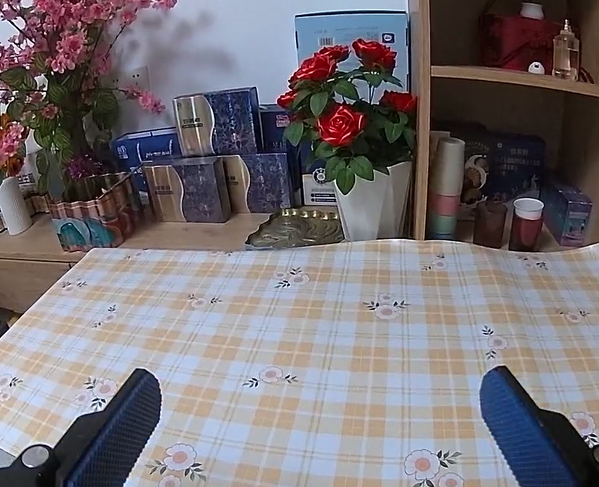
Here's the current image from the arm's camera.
Between the surface at x=82, y=376 and the surface at x=179, y=207, the one lying at greater depth is the surface at x=179, y=207.
In this image, the depth of the surface at x=222, y=474 is roughly 0.38 m.
Going straight from the surface at x=82, y=376 to the surface at x=353, y=208 covers 0.58 m.
The distance from the camera to the surface at x=585, y=222 is 0.74 m.
A string stretched from the surface at x=585, y=222 to the surface at x=179, y=207 would measure 1.01 m.
Out of the surface at x=317, y=135 and the surface at x=120, y=407, the one further from the camera is the surface at x=317, y=135.
The distance of the surface at x=120, y=407 from the surface at x=222, y=474 is about 0.36 m.
